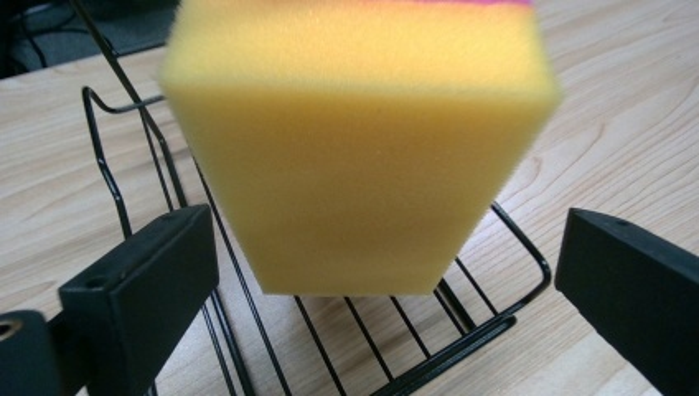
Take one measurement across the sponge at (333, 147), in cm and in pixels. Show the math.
Physical size ≈ 6.3 cm
Endpoints: (192, 147), (526, 147)
Size in the image = 526 - 192 = 334 px
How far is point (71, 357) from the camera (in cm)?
5.5
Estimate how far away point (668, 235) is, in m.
0.209
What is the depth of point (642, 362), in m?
0.068
